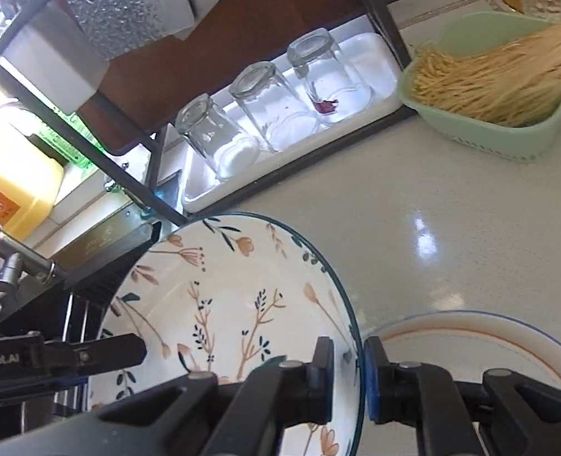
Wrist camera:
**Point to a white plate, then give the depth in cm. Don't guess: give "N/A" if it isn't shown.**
<504, 343>, 17.8 cm

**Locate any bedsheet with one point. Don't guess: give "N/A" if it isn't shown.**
N/A

